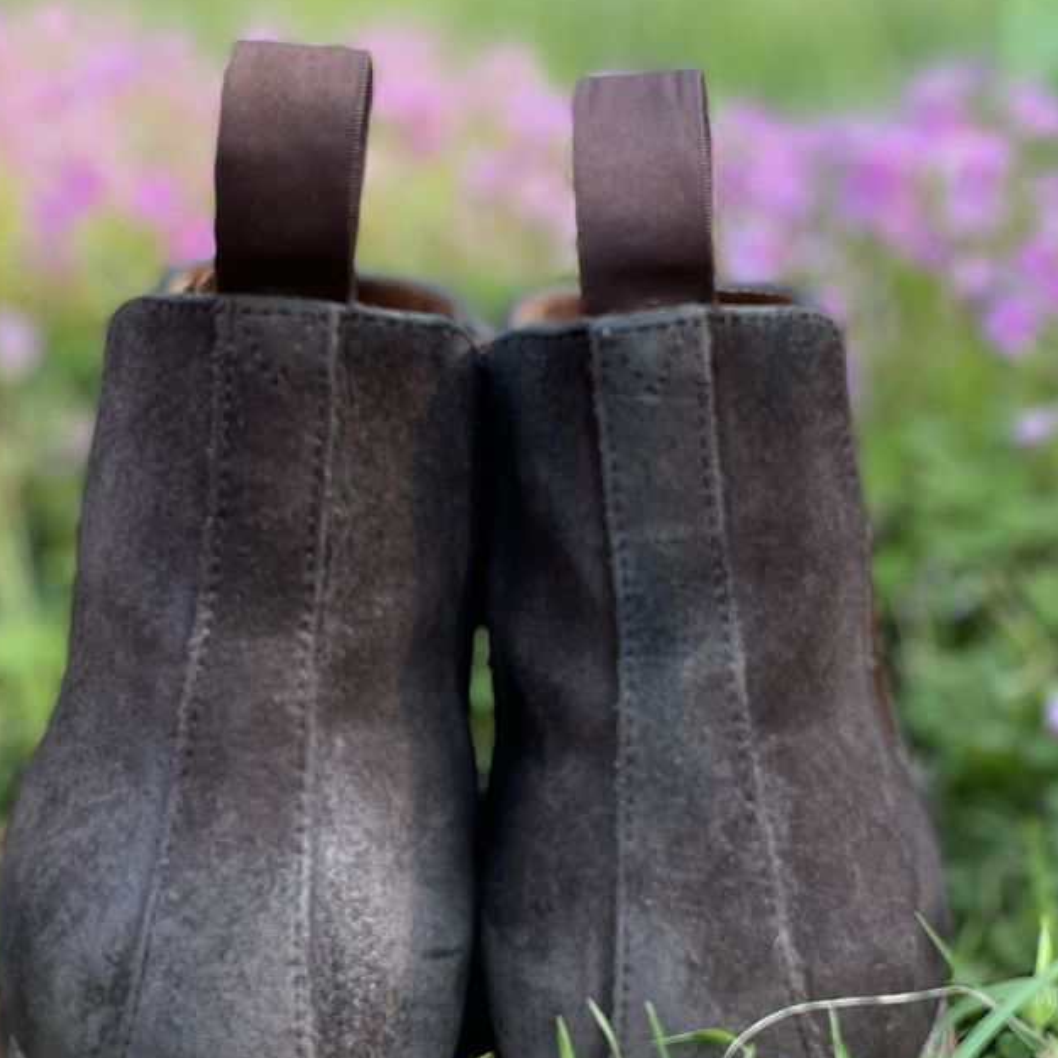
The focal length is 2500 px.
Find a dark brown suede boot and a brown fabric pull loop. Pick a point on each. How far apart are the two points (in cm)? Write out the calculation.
Dark brown suede boot: pixel (258, 727), depth ≈ 41.1 cm
Brown fabric pull loop: pixel (292, 168), depth ≈ 39.8 cm
Offset across the image ≈ 9.0 cm
Depth offset = 41.1 - 39.8 = 1.3 cm
Straight-line distance = √(offset across the image² + depth offset²) = √(9.0² + 1.3²) = 9.1 cm
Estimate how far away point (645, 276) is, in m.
0.410
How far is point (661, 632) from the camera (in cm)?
41.4
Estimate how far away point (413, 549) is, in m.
0.422
